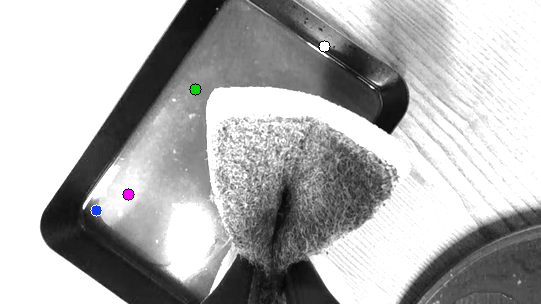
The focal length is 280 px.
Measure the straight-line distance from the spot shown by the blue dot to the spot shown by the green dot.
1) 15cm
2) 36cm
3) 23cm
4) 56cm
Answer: 1) 15cm
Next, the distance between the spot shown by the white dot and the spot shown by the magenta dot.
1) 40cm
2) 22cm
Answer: 2) 22cm
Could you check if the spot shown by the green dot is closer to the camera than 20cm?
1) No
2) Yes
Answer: 1) No
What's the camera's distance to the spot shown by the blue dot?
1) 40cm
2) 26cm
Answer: 2) 26cm
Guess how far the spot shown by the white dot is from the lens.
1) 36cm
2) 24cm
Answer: 2) 24cm
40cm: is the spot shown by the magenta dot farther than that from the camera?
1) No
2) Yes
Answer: 1) No
